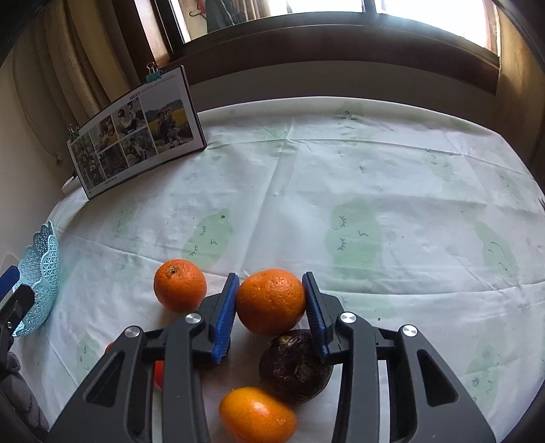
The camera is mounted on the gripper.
Operator: how about pixel 280,380, is it farther than 0.03 meters from the camera
True or false?
Robot: true
Operator: Can you tell me which is farther away, pixel 327,376 or pixel 451,217? Tell me briefly.
Robot: Probably pixel 451,217.
Operator: quick q: pixel 378,288 farther from cam than pixel 260,332? True or false?
Robot: true
Operator: I'd like to know how much farther pixel 258,45 is than pixel 313,347 from where the camera is. No need to be exact. Tell me briefly.
Robot: Pixel 258,45 is farther by 0.34 meters.
Operator: Determine the distance from pixel 280,380 to pixel 313,347. No need to be exact. Tell me briefly.
Robot: I'd say 0.02 meters.
